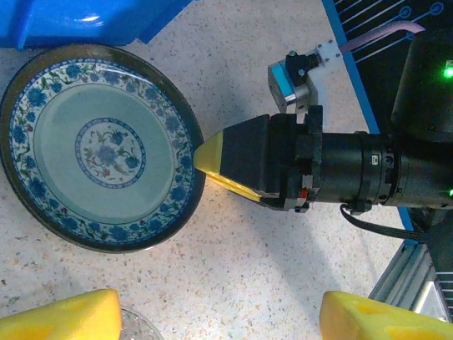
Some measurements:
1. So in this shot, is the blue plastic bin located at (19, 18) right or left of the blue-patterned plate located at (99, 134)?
left
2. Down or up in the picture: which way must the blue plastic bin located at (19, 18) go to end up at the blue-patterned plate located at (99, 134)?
down
